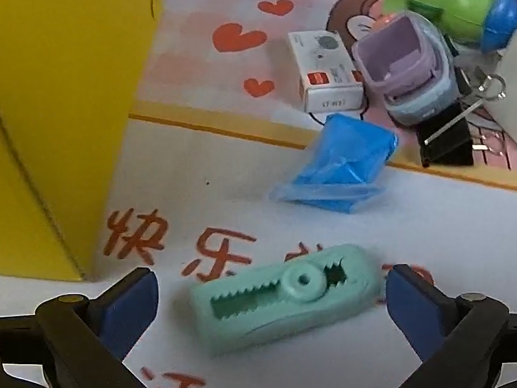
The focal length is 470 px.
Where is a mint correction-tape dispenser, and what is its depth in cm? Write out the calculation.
Location: (285, 298)
Endpoints: (279, 262), (299, 334)
Size in the image = √((299 − 279)² + (334 − 262)²) = 75 px
Actual size ≈ 2.6 cm
Depth = focal length × actual size / size in the image = 470 × 2.6 / 75 = 16.3 cm
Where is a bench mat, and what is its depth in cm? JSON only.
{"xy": [492, 231], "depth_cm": 19.1}
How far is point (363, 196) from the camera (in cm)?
18.1
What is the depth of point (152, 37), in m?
0.277
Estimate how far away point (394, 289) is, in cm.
13.5
